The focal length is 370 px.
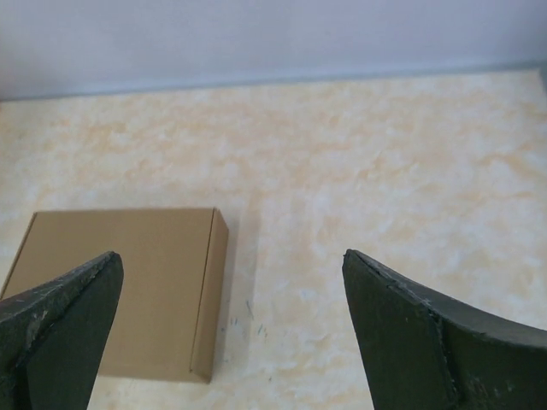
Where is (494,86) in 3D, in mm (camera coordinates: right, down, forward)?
(312, -168, 550)

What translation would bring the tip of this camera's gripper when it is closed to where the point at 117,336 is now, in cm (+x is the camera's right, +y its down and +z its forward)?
(-14.7, 11.7, 22.5)

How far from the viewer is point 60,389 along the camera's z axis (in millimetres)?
92

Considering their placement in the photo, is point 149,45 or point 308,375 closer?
point 308,375

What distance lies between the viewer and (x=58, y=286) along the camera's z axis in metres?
0.096

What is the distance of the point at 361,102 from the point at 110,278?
0.512 metres

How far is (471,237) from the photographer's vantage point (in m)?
0.446

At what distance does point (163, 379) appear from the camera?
400mm

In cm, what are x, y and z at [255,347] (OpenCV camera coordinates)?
(-2.2, 16.0, 41.3)

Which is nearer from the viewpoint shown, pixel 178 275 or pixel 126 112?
pixel 178 275

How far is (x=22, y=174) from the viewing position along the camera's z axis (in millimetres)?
592

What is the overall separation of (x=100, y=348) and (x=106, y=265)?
0.092 feet

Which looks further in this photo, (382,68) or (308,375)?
(382,68)

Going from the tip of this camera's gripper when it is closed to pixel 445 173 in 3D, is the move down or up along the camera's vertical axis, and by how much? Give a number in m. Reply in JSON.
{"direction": "up", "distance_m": 0.061}

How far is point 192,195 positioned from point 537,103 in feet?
1.596

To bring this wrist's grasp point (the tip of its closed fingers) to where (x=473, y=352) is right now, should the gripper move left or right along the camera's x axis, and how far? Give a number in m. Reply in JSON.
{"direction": "right", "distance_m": 0.054}

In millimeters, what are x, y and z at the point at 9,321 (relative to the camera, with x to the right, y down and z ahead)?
(-55, 25, 72)

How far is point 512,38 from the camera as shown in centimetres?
54.7

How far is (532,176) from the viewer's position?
1.557ft

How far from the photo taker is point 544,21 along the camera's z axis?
525mm

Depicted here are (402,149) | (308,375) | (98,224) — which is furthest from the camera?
(402,149)

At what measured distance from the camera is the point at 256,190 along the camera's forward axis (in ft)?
1.690

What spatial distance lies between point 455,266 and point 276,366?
0.751 feet

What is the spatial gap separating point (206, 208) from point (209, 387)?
199 mm

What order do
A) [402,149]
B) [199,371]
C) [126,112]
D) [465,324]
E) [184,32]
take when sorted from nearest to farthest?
[465,324]
[199,371]
[402,149]
[184,32]
[126,112]

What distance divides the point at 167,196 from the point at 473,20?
49.1 cm

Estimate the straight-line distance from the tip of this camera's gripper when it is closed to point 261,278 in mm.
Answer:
312
